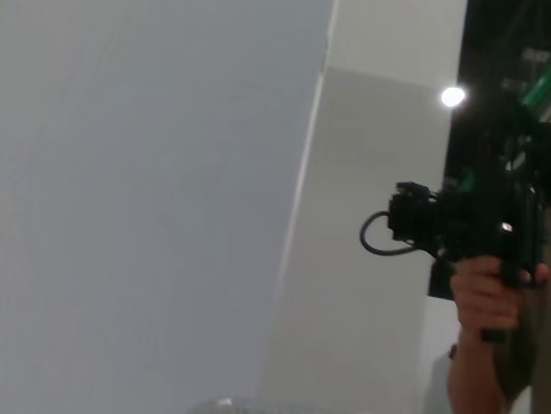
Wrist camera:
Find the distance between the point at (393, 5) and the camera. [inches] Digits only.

82.5

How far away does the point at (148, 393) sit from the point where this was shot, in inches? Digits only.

30.1

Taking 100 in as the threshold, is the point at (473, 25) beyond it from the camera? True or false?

True.

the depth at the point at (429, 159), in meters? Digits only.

1.981

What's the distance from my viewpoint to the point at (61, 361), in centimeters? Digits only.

77.1

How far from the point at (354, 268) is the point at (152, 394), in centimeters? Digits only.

117.1

